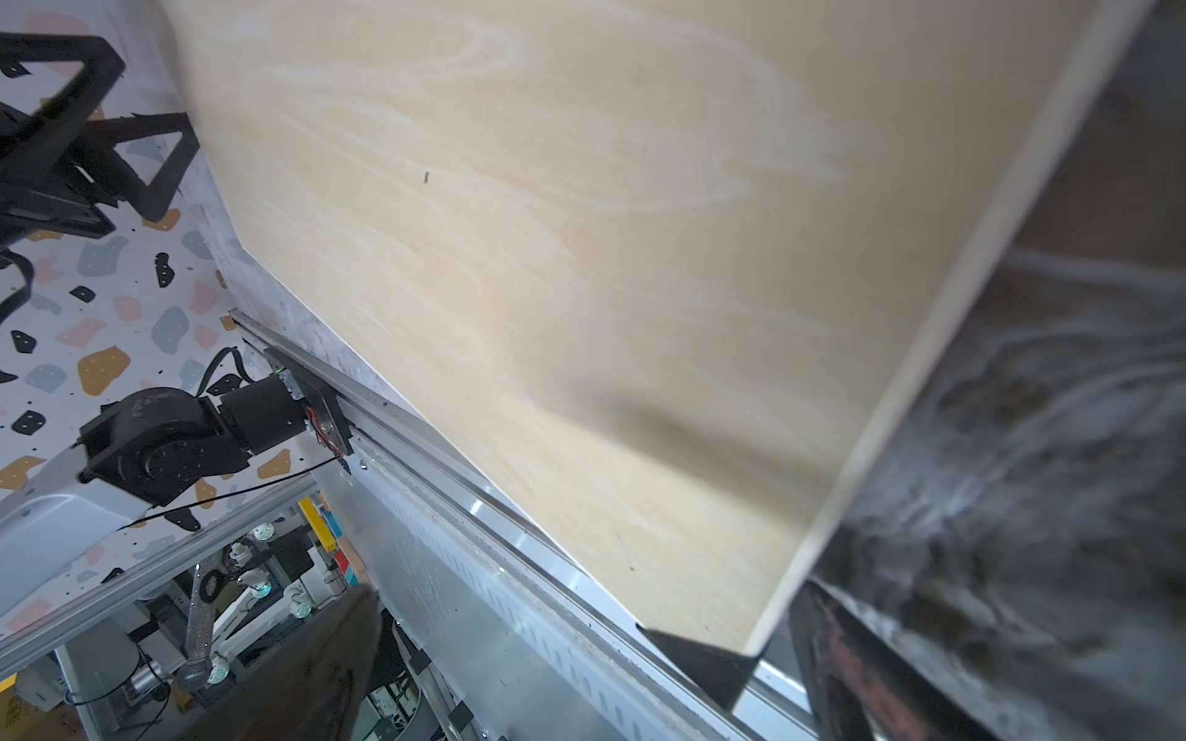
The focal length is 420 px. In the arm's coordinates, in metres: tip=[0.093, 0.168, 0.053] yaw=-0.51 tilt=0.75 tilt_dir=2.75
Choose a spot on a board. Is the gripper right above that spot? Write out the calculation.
Board: at (648, 227)
Going straight down, the gripper lands at: (671, 511)
Offset right in the picture ≈ -0.012 m
Offset up in the picture ≈ 0.072 m
Picture right, in the arm's axes = (cos(yaw), sin(yaw)) = (cos(-0.51), sin(-0.51)) = (0.873, -0.488)
Picture up, in the arm's axes = (-sin(yaw), cos(yaw)) = (0.488, 0.873)
Move = offset right × picture right + offset up × picture up = -0.012 × (0.873, -0.488) + 0.072 × (0.488, 0.873) = (0.025, 0.069) m
Goal = tip + move = (0.093, 0.168) + (0.025, 0.069) = (0.118, 0.237) m
Length of the move = √(0.025² + 0.069²) = 0.073 m
Lined up (within 0.02 m)? 0.073 ≥ 0.02, so no
